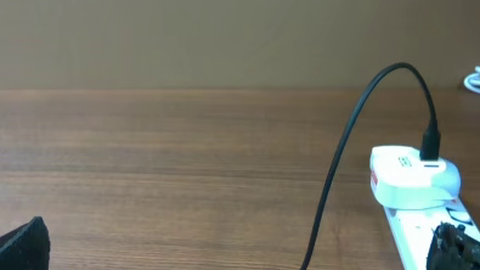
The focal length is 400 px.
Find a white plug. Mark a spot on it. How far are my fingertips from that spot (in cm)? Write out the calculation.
Where the fingertips would meet: pixel (238, 243), depth ~ 9.5 cm
White plug: pixel (414, 184), depth ~ 31.9 cm
Forward = object depth - fingertip depth = 31.9 - 9.5 = 22.4 cm
Right of the fingertips ~ 14.3 cm
Down from the fingertips ~ 3.5 cm
Distance = sqrt(forward**2 + right**2 + down**2) = sqrt(22.4**2 + 14.3**2 + 3.5**2) = 26.8 cm
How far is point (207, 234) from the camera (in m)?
0.347
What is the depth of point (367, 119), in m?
0.525
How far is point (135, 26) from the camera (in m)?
0.605
